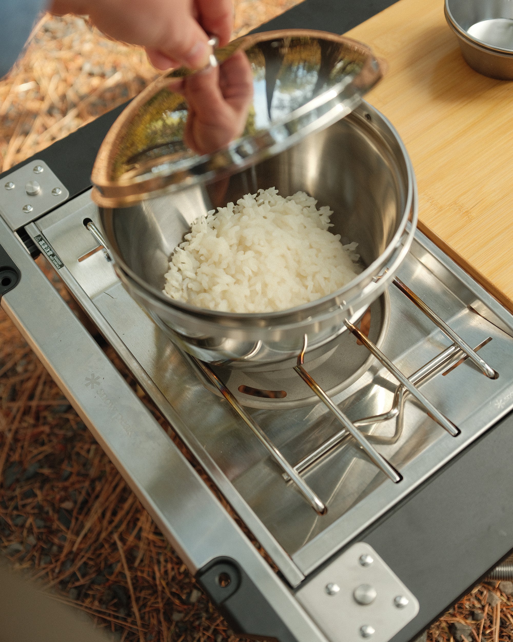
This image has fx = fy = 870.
How long would the pot lid be if I held it up to a ruler?
Answer:
0.187 m.
How long is it, the mound of rice?
Answer:
0.140 m.
Estimate the true distance between the mound of rice at pixel (262,257) and the pot lid at pixel (230,112).
Answer:
0.134 m.
What is the distance between the camera and the mound of rice?
Answer:
0.634 m.
